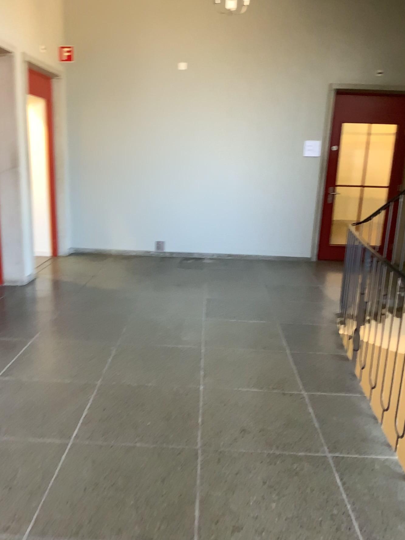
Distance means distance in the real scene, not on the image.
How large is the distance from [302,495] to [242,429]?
57 centimetres

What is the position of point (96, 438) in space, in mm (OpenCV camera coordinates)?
(-565, 903, 2597)

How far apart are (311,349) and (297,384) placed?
0.63 m

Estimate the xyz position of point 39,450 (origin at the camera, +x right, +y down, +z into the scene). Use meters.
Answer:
(-0.83, 0.92, 2.48)

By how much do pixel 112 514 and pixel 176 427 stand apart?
0.72 m

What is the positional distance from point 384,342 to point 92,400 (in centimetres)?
189

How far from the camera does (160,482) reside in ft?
7.51

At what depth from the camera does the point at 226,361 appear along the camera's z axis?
3605 mm

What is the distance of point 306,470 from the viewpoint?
241cm

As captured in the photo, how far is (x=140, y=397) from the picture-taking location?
3.03 metres

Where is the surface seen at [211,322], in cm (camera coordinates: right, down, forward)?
(7, 47, 436)

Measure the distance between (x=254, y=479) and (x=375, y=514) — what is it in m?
0.55

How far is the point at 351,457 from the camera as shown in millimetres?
2535

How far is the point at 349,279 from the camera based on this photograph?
11.7 ft

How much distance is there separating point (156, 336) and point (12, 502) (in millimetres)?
2006

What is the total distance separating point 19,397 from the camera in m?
2.96

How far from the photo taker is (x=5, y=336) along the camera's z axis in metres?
3.85

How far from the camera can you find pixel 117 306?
468 cm
